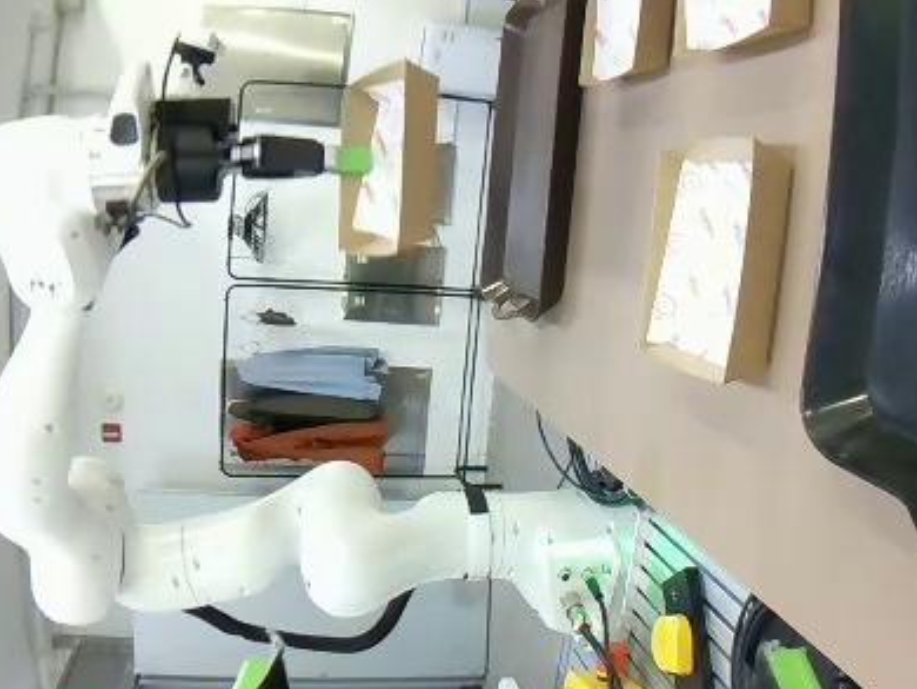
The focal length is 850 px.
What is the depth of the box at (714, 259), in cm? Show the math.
Actual span ≈ 14.9 cm
Endpoints: (700, 377), (729, 139)
Span in pixels = sqrt((729 - 700)^2 + (377 - 139)^2) = 240 px
Depth = focal length * actual span / span in pixels = 850 * 14.9 / 240 = 52.8 cm
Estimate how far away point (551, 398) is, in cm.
89.3
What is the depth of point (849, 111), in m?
0.366
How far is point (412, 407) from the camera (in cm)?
441.1
